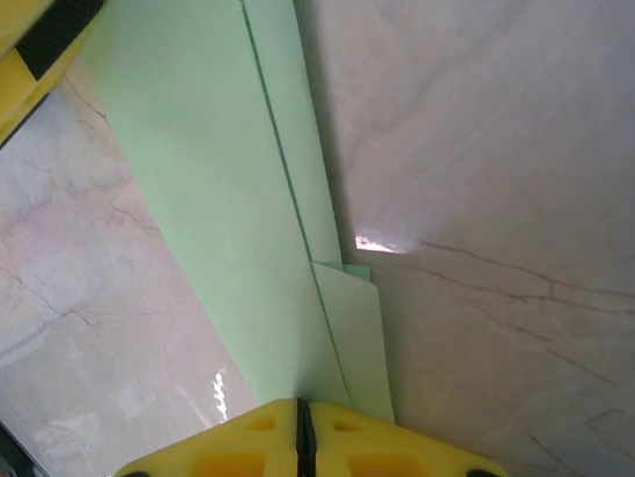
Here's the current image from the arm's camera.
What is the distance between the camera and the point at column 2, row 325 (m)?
0.211 m
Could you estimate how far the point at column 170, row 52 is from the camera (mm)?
80 mm
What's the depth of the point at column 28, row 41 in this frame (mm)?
80 mm
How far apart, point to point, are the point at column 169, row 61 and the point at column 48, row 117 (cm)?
5.6 cm
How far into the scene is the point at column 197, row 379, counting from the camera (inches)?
4.5 in
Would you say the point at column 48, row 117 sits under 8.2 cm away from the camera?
no
